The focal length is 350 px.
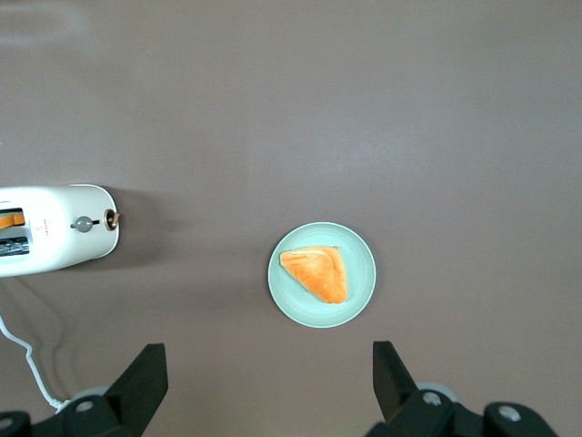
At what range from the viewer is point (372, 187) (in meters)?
0.656

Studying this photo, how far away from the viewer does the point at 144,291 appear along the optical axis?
66.7 cm

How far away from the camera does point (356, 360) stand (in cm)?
68.0

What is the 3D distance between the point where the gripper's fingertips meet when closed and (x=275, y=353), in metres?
0.564

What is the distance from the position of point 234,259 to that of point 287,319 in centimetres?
15.5

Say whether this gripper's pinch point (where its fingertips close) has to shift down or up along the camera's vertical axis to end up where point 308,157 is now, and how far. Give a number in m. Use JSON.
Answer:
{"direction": "up", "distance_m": 0.167}

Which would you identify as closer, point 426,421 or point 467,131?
point 426,421

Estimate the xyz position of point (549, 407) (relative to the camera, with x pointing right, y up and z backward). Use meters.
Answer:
(0.507, -0.374, -0.691)

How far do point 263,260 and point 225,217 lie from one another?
0.354ft

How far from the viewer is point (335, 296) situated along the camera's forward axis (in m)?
0.644

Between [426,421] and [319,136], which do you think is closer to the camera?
[426,421]

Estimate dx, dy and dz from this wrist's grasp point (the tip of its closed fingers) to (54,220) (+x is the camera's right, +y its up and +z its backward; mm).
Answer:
(-335, 51, -342)

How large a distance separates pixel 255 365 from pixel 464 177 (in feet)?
1.762

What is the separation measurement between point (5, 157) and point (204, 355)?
0.525m

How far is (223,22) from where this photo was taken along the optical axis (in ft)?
2.073

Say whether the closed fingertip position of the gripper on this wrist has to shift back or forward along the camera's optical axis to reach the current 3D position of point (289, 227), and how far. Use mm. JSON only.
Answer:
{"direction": "forward", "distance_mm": 505}

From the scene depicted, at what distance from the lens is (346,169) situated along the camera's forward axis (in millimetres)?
653

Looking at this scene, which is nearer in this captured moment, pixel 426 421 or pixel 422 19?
pixel 426 421

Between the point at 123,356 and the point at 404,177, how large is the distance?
64.0cm

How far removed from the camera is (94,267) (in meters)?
0.663

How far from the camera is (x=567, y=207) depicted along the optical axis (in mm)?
661

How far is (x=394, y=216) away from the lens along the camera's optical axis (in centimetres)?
66.0

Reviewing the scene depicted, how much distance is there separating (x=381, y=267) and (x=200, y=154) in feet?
1.314

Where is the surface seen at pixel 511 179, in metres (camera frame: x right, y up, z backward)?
(0.409, 0.075, -0.657)

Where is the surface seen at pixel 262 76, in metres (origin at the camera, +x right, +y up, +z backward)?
(-0.060, 0.262, -0.639)
